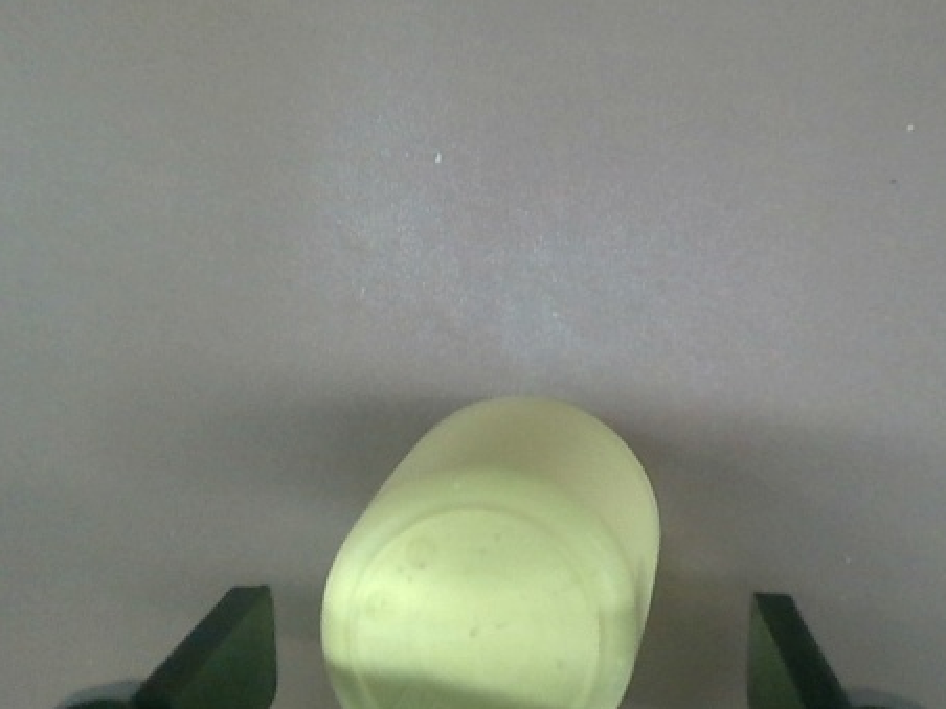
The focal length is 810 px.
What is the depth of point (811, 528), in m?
0.219
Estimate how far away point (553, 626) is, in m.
0.137
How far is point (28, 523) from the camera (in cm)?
22.5
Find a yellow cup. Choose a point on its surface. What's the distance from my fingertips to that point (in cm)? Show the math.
Where the fingertips would meet: at (519, 613), depth ≈ 16.4 cm
Yellow cup: at (490, 582), depth ≈ 13.8 cm
Forward = object depth - fingertip depth = 13.8 - 16.4 = -2.6 cm
Right of the fingertips ≈ -0.3 cm
Down from the fingertips ≈ -1.5 cm
Distance = √(forward² + right² + down²) = √((-2.6)² + (-0.3)² + (-1.5)²) = 3.0 cm
